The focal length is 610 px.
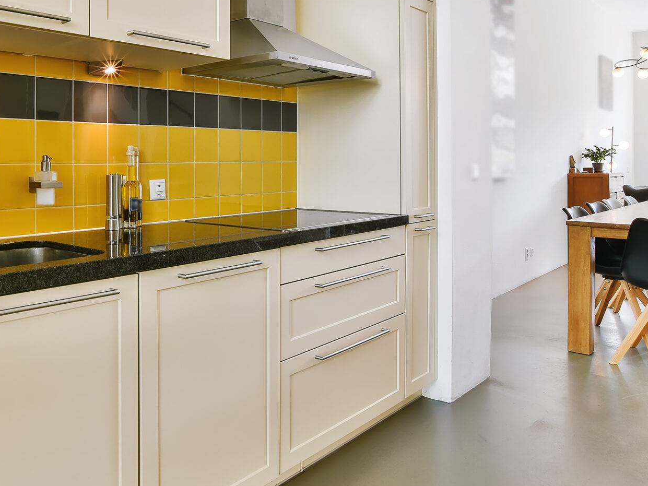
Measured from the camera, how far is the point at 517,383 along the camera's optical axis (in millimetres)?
3568

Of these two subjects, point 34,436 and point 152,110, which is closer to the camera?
point 34,436

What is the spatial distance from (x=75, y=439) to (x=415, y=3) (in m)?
2.34

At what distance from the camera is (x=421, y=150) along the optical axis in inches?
117

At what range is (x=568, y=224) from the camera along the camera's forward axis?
4220 mm

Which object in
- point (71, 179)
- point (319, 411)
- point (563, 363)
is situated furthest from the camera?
point (563, 363)

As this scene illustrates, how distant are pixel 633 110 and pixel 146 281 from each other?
10312 mm

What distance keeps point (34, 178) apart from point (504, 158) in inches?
176

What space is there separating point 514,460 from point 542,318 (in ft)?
7.94

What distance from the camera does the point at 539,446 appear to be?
286 cm

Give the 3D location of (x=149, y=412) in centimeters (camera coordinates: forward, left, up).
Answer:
(167, 48, -46)

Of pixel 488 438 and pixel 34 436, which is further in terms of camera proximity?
pixel 488 438

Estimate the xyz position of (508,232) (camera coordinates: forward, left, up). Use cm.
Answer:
(592, -156, 13)

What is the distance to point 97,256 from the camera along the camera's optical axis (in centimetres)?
153

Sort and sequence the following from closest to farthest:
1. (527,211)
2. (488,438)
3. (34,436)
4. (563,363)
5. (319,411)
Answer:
(34,436) < (319,411) < (488,438) < (563,363) < (527,211)

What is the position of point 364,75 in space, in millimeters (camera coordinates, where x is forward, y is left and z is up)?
(2724, -164, 742)

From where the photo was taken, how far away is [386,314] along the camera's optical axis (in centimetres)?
276

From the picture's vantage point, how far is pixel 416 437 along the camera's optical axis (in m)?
2.84

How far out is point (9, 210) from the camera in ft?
5.93

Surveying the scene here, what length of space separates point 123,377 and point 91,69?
1.13 metres

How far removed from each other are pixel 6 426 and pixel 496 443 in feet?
6.90

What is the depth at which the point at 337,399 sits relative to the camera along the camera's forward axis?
249 centimetres

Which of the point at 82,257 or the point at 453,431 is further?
the point at 453,431
